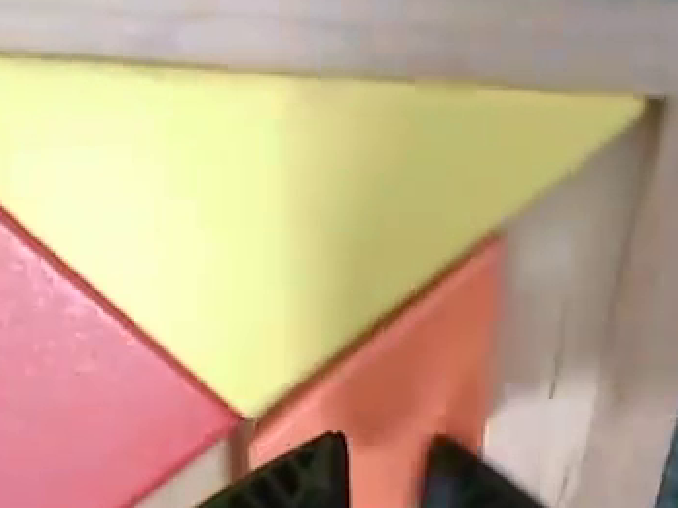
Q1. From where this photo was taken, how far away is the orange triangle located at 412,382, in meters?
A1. Its depth is about 0.124m.

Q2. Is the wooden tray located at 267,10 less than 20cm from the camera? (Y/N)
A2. Y.

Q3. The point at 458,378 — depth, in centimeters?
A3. Roughly 12.4cm from the viewpoint.

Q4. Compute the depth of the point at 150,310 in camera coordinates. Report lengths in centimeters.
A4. Estimated at 12.2cm.

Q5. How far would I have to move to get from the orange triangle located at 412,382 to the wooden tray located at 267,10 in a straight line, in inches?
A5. Roughly 2.1in in a straight line.

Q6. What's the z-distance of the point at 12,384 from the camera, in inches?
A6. The point at 12,384 sits about 5.1in away.

